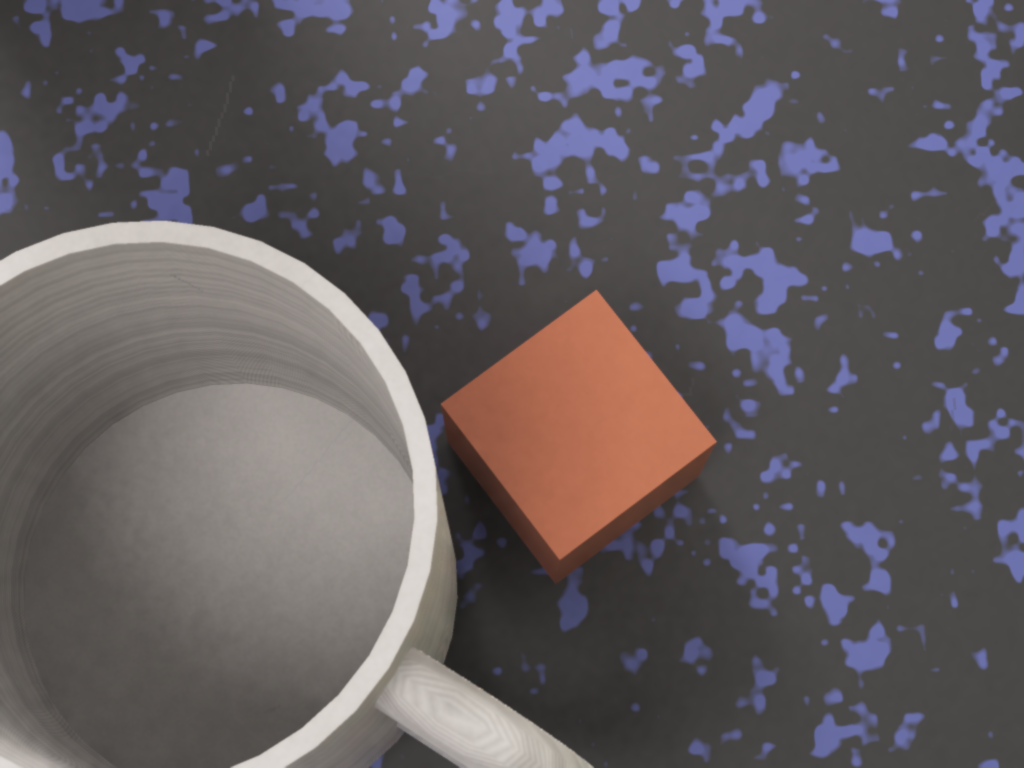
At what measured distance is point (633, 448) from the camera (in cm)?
32.1

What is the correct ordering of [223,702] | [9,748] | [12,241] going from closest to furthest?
[9,748] < [223,702] < [12,241]

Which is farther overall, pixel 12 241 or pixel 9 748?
pixel 12 241

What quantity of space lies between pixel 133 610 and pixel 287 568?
28 millimetres

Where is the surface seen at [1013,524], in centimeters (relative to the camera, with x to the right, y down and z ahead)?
(9.0, 2.5, 35.1)

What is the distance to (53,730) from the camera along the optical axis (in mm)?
320

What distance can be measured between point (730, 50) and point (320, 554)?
0.122 meters

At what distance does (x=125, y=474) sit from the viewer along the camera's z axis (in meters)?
0.349

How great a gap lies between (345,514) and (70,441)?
4.9 cm

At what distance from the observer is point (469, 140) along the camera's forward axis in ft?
1.205

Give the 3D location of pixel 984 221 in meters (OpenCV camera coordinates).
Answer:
(0.088, -0.030, 0.364)

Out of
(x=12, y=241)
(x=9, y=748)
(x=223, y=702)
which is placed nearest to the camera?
(x=9, y=748)

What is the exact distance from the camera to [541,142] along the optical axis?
0.367 meters

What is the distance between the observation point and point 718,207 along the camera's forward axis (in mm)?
364

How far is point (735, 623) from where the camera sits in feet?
1.139

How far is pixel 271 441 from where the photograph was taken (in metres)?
0.351

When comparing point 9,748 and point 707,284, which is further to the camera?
point 707,284

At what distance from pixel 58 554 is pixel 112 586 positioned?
0.037ft

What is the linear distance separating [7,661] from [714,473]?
0.416ft

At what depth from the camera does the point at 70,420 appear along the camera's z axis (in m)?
0.333

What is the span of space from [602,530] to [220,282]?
7.9cm

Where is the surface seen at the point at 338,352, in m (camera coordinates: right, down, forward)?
(-0.026, -0.005, 0.294)

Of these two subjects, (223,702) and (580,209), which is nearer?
(223,702)
